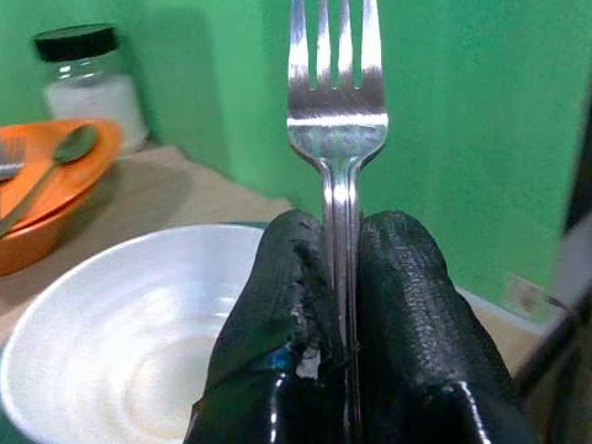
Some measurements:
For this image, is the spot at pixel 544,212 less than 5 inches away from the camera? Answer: nope
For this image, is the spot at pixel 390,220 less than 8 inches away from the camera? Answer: yep
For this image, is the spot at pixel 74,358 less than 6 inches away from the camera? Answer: nope
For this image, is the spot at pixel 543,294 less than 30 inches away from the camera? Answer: yep
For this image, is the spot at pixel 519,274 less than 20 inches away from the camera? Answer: yep
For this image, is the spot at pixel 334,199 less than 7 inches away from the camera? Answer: yep
